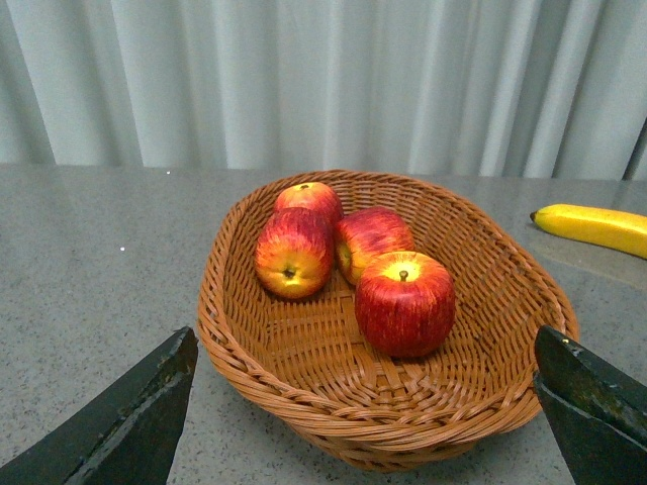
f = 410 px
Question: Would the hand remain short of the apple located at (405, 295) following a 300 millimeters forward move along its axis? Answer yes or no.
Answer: No.

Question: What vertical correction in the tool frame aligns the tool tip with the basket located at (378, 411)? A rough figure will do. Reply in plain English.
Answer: Seen from the wrist camera, the basket sits off the gripper axis vertically, at 83 millimeters down.

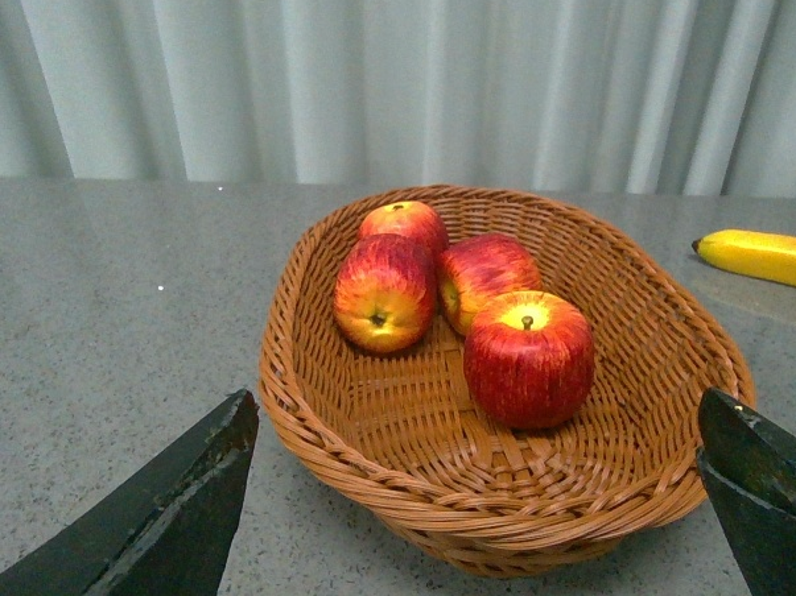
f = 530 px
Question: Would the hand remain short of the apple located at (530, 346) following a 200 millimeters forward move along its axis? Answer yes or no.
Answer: No.

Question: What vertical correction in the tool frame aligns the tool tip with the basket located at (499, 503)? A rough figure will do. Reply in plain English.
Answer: Seen from the wrist camera, the basket sits off the gripper axis vertically, at 84 millimeters down.

